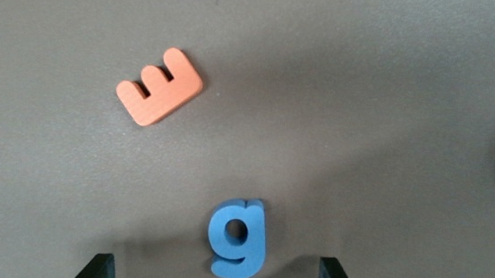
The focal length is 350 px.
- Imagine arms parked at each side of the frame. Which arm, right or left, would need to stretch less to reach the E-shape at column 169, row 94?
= left
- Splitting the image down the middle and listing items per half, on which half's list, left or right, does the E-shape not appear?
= right
